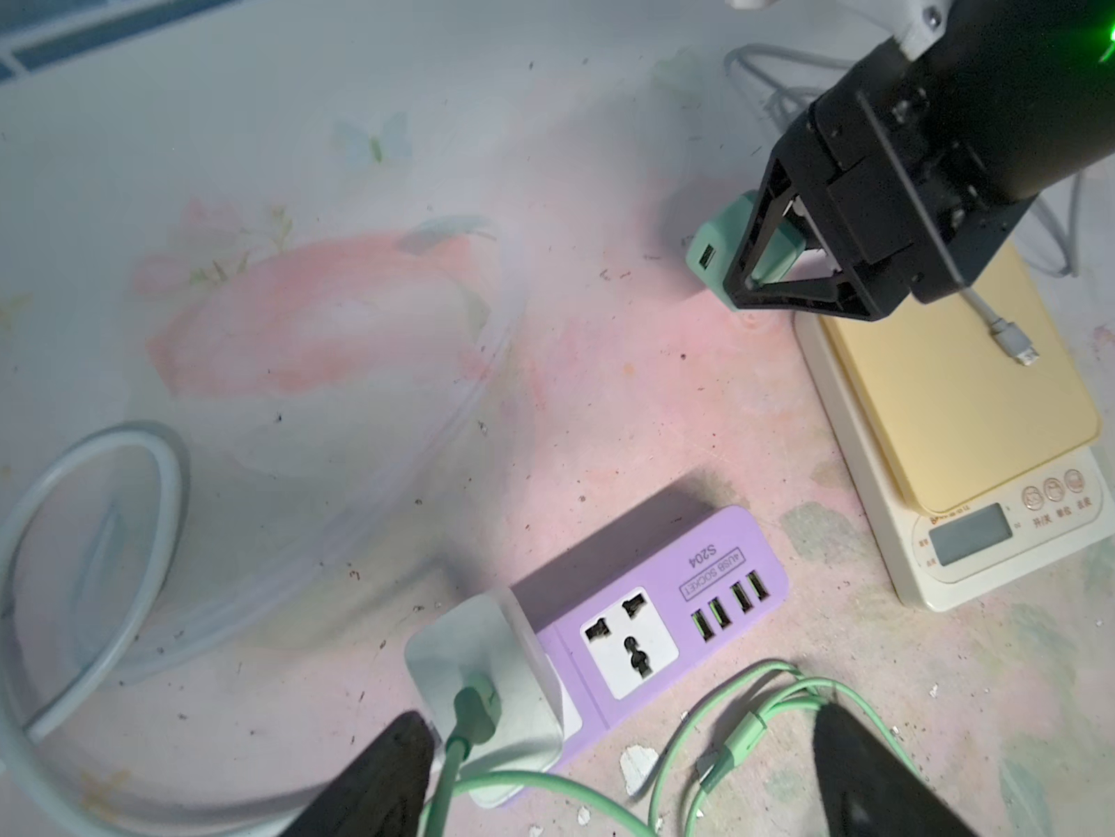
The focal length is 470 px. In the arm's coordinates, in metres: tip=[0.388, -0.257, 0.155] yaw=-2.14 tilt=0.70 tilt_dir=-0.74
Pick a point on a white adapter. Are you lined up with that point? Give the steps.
White adapter: pixel (515, 653)
Where the gripper would land if lowered vertically: (582, 632)
Error right in the image ≈ -0.025 m
Error up in the image ≈ 0.002 m
Image right, in the arm's axes = (cos(yaw), sin(yaw)) = (cos(-2.14), sin(-2.14)) = (-0.539, -0.842)
Image up, in the arm's axes = (-sin(yaw), cos(yaw)) = (0.842, -0.539)
Move = error right × image right + error up × image up = -0.025 × (-0.539, -0.842) + 0.002 × (0.842, -0.539) = (0.015, 0.020) m
New position = tip + move = (0.388, -0.257) + (0.015, 0.020) = (0.403, -0.237) m
Length of the move = √(0.015² + 0.020²) = 0.025 m
Lined up (within 0.02 m)? 0.025 ≥ 0.02, so no
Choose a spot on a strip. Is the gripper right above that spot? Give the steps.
Strip: pixel (655, 615)
Where the gripper would land if lowered vertically: (582, 632)
Error right in the image ≈ 0.032 m
Error up in the image ≈ 0.006 m
Image right, in the arm's axes = (cos(yaw), sin(yaw)) = (cos(-2.14), sin(-2.14)) = (-0.539, -0.842)
Image up, in the arm's axes = (-sin(yaw), cos(yaw)) = (0.842, -0.539)
Move = error right × image right + error up × image up = 0.032 × (-0.539, -0.842) + 0.006 × (0.842, -0.539) = (-0.012, -0.030) m
New position = tip + move = (0.388, -0.257) + (-0.012, -0.030) = (0.376, -0.287) m
Length of the move = √((-0.012)² + (-0.030)²) = 0.032 m
Lined up (within 0.02 m)? 0.032 ≥ 0.02, so no
